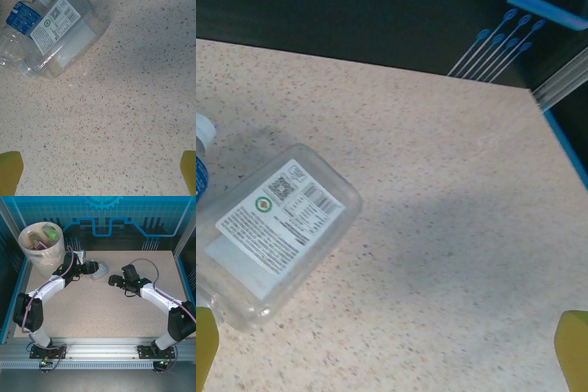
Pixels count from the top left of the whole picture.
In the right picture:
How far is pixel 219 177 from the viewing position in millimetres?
295

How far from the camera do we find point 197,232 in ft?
0.72

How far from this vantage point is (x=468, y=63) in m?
0.56

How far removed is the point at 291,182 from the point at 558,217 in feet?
1.47

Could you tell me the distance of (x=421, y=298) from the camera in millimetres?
347

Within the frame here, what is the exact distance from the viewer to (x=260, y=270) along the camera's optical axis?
0.23 metres

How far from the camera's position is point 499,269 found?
426 millimetres

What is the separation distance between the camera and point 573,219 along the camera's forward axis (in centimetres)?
57.1

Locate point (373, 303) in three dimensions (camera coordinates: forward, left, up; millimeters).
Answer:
(317, 17, -100)

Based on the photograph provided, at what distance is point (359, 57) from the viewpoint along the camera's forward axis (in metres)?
0.46

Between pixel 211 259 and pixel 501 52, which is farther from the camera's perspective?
pixel 501 52

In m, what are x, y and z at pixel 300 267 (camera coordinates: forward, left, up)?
(0.241, 0.065, -0.051)

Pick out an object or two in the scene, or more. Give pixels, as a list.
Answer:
- clear flat bottle (270, 233)

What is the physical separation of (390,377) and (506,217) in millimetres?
278

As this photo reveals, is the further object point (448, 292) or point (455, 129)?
point (455, 129)

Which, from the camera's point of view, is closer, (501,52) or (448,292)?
(448,292)

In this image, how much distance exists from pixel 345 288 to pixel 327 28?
29.8 centimetres

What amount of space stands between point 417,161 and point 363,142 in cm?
7.7
